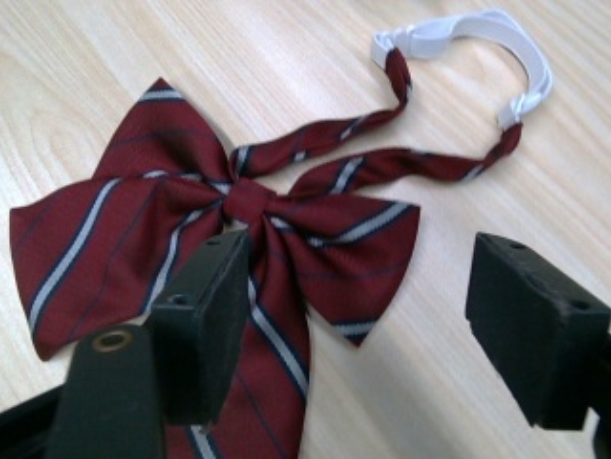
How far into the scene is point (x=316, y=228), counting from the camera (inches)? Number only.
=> 6.1
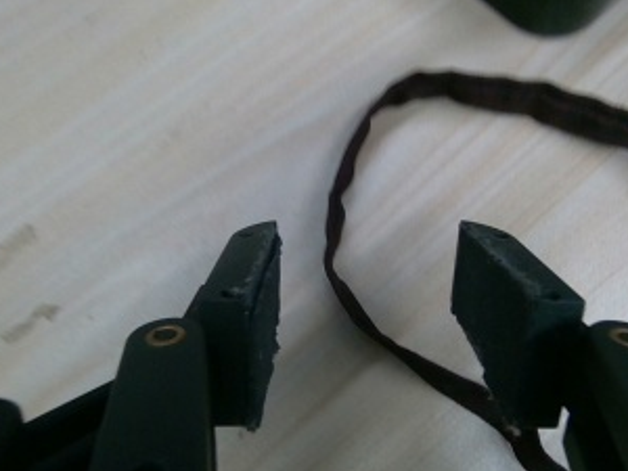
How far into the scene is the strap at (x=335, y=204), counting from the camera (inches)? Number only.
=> 5.5
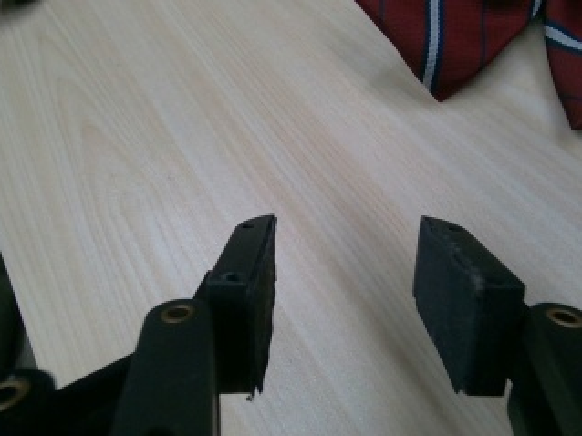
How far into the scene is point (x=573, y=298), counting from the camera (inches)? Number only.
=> 4.9
